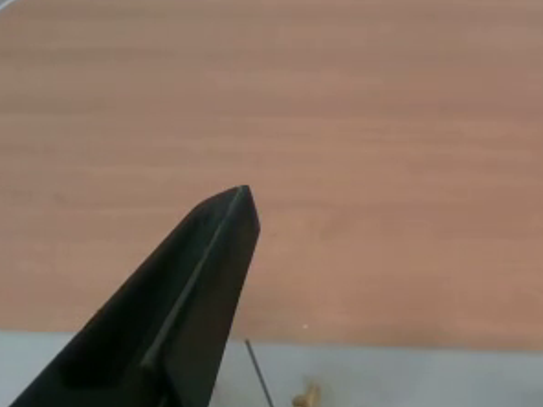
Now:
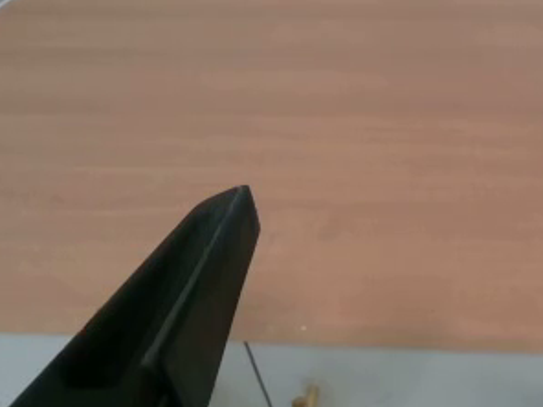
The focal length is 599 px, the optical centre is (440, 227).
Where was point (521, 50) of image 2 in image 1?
[522, 51]
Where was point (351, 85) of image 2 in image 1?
[352, 85]
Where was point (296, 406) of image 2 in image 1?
[296, 404]
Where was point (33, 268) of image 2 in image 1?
[36, 267]
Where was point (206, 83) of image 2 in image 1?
[207, 83]
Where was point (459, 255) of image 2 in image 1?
[459, 255]
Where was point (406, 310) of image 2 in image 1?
[406, 309]
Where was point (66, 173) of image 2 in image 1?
[69, 172]
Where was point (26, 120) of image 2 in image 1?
[28, 119]
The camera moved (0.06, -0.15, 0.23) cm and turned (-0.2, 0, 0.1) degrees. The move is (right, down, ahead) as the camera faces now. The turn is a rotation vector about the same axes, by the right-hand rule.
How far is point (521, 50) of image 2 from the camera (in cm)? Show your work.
Same point in image 1: (522, 51)
Lens distortion: small
Corrected for the turn = (522, 51) rotated by (0.2, 0, -0.1) degrees = (522, 49)
Shift in x = 522 - 521 = 1 px, too small to triangulate
Depth ~ 65.0 cm
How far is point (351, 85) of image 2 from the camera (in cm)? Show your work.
Same point in image 1: (352, 85)
Lens distortion: small
Corrected for the turn = (352, 85) rotated by (0.2, 0, -0.1) degrees = (352, 83)
Shift in y = 83 - 85 = -2 px, too small to triangulate
Depth ~ 59.4 cm
